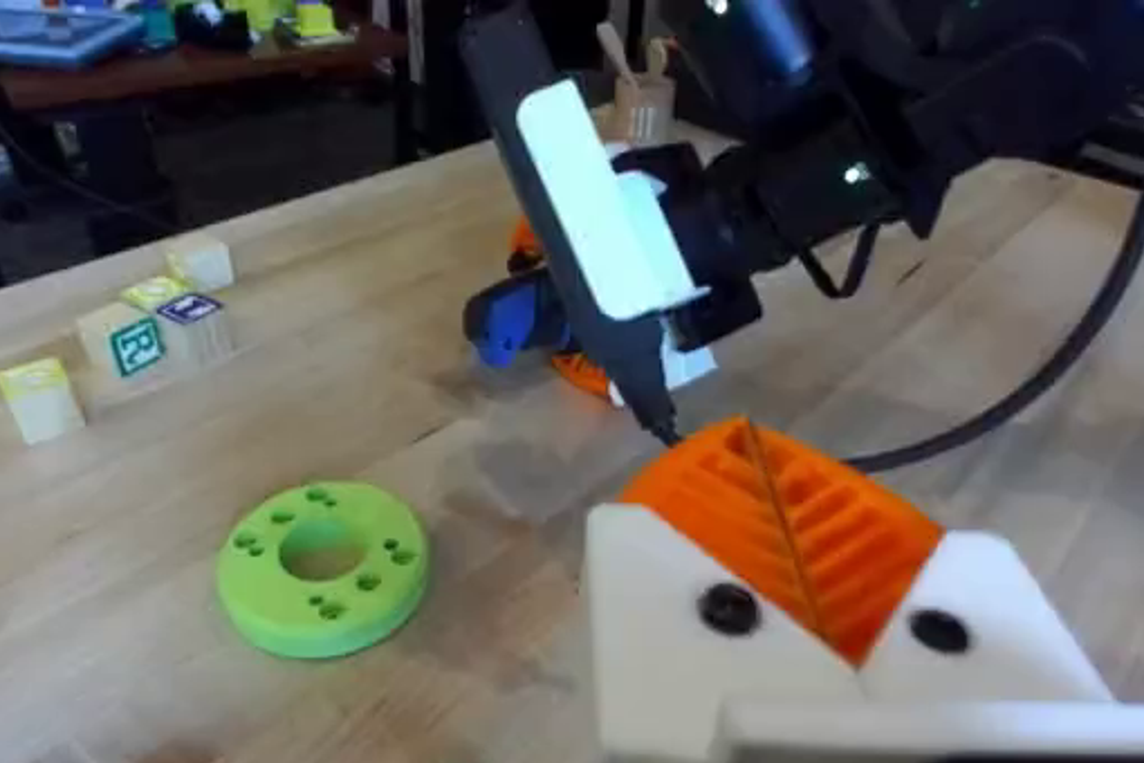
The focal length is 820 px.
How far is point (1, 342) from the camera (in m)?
0.513
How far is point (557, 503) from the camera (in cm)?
41.9
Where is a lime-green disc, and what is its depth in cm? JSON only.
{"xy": [324, 550], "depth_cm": 37.8}
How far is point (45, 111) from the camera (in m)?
1.259
